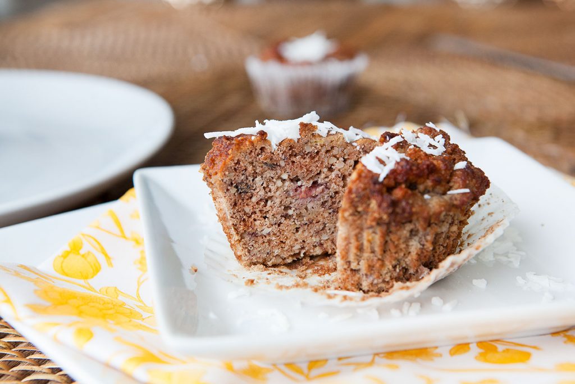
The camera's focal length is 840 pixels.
Is the white paper liner located at (314,290) farther from the camera than the blurred muffin in background located at (305,76), or is it the other way around? Format: JSON

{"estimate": "blurred muffin in background"}

Who's closer to the camera, the spot at pixel (251,32) or the muffin half located at (405,209)? Format: JSON

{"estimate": "muffin half located at (405,209)"}

In terms of distance from the camera, does the spot at pixel (27,158) exceed the spot at pixel (484,285)? Format: JSON

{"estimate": true}

is the spot at pixel (512,323) closer than 20 centimeters to the camera
Format: JSON

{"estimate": false}

